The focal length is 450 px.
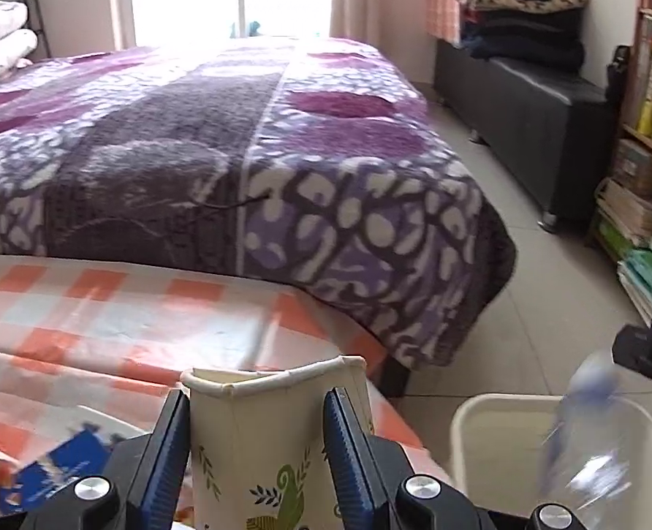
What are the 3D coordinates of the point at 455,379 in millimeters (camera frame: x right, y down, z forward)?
(224, 188, 725)

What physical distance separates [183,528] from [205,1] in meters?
2.646

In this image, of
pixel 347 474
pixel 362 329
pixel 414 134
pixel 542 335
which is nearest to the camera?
pixel 347 474

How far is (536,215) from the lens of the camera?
125.8cm

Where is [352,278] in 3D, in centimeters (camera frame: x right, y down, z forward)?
(3.0, 1.5, 50.3)

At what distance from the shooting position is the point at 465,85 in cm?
176.3

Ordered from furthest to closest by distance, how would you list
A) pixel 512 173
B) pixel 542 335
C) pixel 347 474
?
1. pixel 512 173
2. pixel 542 335
3. pixel 347 474

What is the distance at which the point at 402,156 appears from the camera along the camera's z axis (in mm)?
549

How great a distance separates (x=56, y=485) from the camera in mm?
238

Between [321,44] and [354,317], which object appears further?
[321,44]

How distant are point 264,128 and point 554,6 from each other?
1476mm

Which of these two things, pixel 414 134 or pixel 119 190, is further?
pixel 414 134

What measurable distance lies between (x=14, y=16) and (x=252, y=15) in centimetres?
130.0

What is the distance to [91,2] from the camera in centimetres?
202.5

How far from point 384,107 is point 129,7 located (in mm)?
2205

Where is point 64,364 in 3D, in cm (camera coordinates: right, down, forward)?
(-22.6, 8.6, 33.8)

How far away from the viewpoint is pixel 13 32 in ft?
4.618

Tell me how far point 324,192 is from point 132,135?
306 millimetres

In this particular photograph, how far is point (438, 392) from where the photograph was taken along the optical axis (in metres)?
0.700

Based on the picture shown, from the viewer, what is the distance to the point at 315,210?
1.615ft

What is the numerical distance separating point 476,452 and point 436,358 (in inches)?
7.68

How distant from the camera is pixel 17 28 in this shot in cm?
143.2

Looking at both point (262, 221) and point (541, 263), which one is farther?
point (541, 263)
